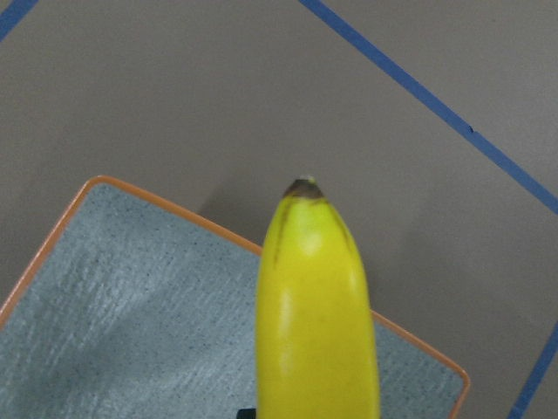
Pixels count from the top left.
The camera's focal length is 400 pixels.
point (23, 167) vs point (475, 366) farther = point (475, 366)
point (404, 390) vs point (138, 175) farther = point (138, 175)
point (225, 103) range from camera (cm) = 26
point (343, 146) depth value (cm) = 27
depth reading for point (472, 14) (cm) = 29
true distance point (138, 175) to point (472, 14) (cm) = 26
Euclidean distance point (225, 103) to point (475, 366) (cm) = 24
